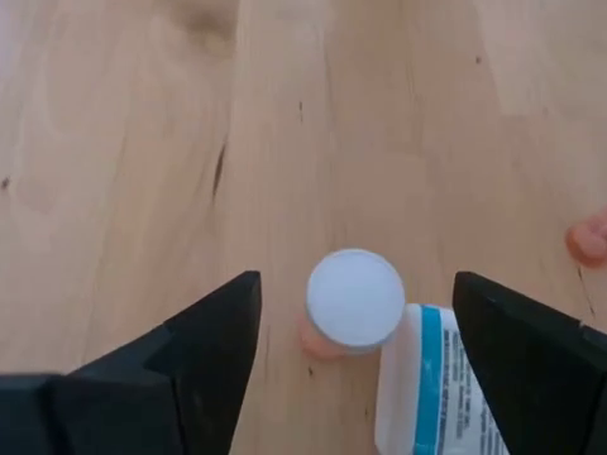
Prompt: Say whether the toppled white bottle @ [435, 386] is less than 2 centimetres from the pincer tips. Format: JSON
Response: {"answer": false}

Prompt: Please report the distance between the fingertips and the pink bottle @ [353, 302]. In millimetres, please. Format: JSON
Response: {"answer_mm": 4}

